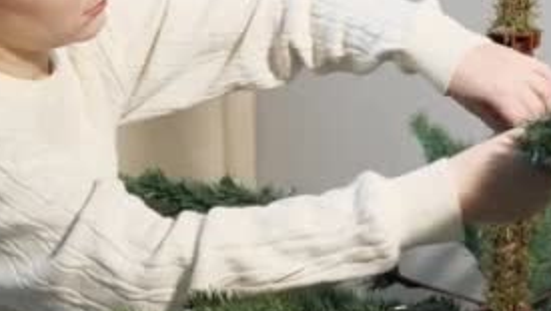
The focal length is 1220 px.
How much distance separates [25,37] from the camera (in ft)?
2.90

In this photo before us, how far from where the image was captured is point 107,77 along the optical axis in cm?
103

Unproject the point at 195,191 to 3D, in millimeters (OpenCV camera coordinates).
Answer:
(-67, 30, 1015)

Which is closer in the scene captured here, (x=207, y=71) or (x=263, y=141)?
(x=207, y=71)

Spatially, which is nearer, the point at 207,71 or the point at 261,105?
the point at 207,71

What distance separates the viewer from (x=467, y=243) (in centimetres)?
104

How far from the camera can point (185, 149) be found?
71.5 inches

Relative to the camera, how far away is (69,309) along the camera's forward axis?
76 cm

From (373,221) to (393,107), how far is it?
100 centimetres

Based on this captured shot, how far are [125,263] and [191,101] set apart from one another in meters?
0.33

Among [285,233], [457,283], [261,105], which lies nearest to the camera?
[285,233]

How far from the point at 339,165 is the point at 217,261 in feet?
3.63

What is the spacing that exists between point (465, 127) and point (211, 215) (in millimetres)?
904

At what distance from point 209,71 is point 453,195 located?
0.37 metres

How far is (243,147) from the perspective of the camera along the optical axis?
6.15ft

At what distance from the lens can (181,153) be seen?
182 centimetres

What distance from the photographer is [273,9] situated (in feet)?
3.28

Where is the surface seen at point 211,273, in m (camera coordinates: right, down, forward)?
(-0.04, 0.07, 0.74)

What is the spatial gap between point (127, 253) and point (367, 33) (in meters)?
0.29

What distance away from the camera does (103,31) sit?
1016 millimetres

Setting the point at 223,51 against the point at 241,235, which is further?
the point at 223,51

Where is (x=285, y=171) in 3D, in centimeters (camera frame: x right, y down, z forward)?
(2, 3, 193)

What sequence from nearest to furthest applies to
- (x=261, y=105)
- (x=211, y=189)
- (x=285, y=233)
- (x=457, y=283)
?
(x=285, y=233), (x=211, y=189), (x=457, y=283), (x=261, y=105)
